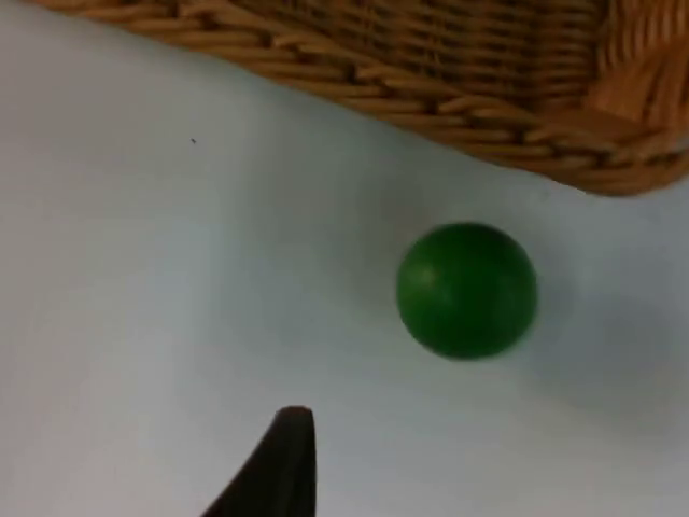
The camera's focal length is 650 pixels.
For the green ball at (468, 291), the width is four centimetres.
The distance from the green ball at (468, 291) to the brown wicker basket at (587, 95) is eight centimetres.
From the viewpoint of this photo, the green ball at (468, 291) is nineteen centimetres away.
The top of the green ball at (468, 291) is three centimetres above the work surface.
